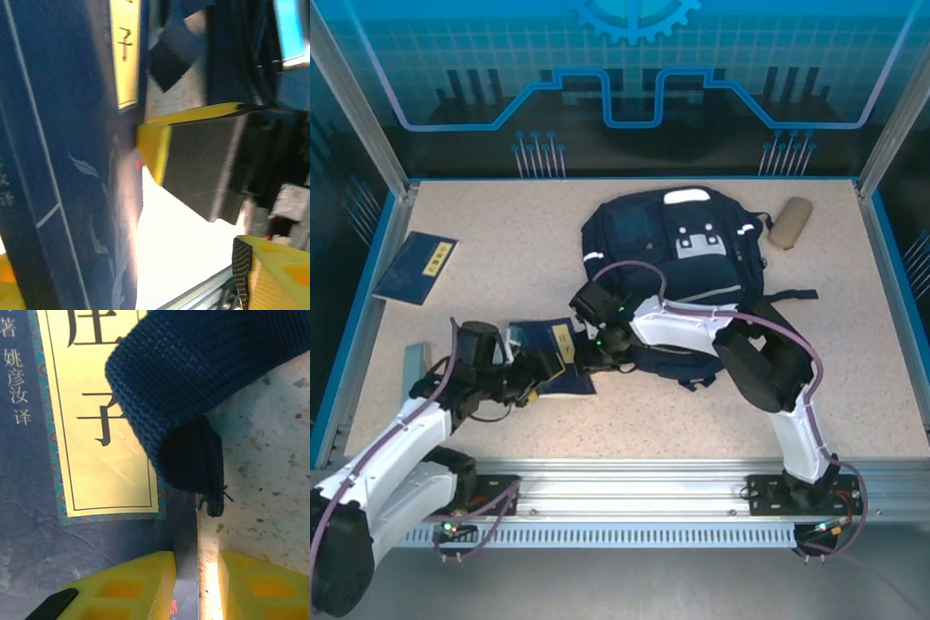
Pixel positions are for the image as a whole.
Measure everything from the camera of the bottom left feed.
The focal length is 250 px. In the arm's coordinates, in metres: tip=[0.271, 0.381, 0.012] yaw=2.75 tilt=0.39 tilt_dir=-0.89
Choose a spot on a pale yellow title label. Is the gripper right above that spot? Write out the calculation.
Pale yellow title label: pixel (100, 407)
Going straight down, the gripper lands at: (194, 558)
Offset right in the image ≈ -0.030 m
Offset up in the image ≈ 0.056 m
Image right, in the arm's axes = (cos(yaw), sin(yaw)) = (cos(2.75), sin(2.75)) = (-0.924, 0.382)
Image up, in the arm's axes = (-sin(yaw), cos(yaw)) = (-0.382, -0.924)
Move = offset right × image right + offset up × image up = -0.030 × (-0.924, 0.382) + 0.056 × (-0.382, -0.924) = (0.006, -0.063) m
New position = tip + move = (0.271, 0.381) + (0.006, -0.063) = (0.277, 0.318) m
Length of the move = √(0.006² + (-0.063)²) = 0.063 m
Lined up (within 0.02 m)? 0.063 ≥ 0.02, so no
